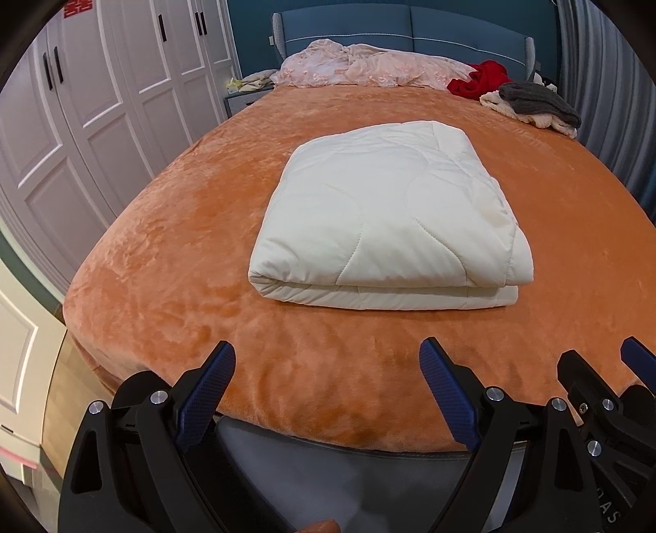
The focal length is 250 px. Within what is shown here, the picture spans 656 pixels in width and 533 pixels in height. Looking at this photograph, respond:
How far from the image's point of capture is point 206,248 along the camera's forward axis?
326 millimetres

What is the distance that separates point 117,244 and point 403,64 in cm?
151.4

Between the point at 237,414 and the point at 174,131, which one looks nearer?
the point at 237,414

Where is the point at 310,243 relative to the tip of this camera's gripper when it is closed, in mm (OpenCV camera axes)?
(-14, -60, 67)

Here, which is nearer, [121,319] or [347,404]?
[347,404]

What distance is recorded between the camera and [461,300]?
0.704ft

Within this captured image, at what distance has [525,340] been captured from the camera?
199mm

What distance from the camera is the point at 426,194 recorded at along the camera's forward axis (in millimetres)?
189

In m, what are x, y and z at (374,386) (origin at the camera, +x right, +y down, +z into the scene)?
(0.039, 0.094, 0.200)

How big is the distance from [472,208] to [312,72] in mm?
1448

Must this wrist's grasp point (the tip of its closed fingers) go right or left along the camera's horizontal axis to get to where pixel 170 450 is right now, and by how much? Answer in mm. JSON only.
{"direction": "left", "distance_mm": 41}

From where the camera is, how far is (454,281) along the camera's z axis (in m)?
0.182

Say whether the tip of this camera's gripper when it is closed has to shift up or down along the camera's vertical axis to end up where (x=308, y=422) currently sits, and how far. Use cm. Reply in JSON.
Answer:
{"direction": "down", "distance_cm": 9.1}

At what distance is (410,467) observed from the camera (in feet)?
0.559

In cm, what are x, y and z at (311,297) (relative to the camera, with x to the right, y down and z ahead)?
(-1.6, 1.9, 23.2)

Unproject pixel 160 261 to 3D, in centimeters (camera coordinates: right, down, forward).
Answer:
(-25.0, -2.1, 31.8)

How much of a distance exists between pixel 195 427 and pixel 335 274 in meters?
0.152

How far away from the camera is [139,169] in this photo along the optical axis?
976 mm

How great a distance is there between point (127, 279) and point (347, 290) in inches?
13.29

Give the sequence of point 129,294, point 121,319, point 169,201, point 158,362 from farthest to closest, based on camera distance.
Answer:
point 169,201 → point 129,294 → point 121,319 → point 158,362

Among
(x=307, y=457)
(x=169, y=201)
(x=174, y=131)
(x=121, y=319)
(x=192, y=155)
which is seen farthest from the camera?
(x=174, y=131)

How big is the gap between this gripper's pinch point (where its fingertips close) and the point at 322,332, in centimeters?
10.5

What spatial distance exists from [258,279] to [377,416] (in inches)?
6.17

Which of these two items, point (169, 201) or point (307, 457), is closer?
point (307, 457)

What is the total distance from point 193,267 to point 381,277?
0.808ft

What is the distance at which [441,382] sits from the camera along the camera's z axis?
0.087m

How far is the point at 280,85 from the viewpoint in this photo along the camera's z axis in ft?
4.059
